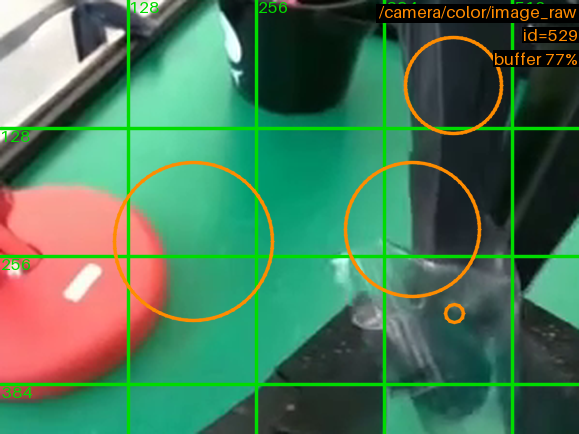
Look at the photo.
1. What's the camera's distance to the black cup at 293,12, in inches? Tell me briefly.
18.9 inches.
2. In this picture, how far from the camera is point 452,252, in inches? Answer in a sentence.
The depth is 4.2 inches.
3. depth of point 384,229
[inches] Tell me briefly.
About 18.7 inches.
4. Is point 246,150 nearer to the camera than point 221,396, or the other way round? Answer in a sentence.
I'd say point 221,396.
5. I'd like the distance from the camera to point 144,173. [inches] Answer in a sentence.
The camera is 19.9 inches from point 144,173.
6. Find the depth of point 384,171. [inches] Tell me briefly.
20.4 inches.
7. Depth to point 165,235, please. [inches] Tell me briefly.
18.3 inches or so.
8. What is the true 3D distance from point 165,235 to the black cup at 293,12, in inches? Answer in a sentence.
It's about 7.5 inches.
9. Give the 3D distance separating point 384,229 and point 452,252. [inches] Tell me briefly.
14.5 inches or so.
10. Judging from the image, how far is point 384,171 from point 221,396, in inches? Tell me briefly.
Roughly 9.0 inches.
